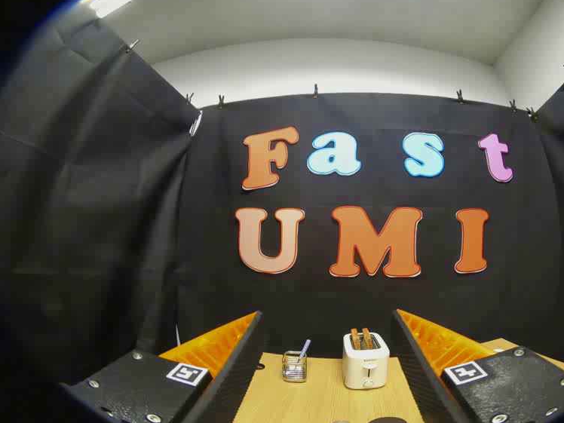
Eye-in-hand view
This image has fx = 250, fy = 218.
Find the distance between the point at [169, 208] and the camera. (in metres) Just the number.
1.008
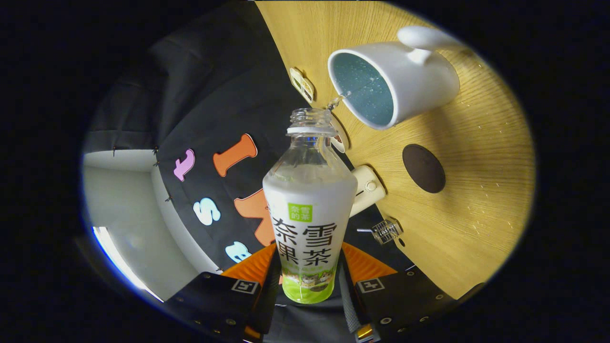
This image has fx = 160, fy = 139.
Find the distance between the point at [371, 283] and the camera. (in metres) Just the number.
0.063
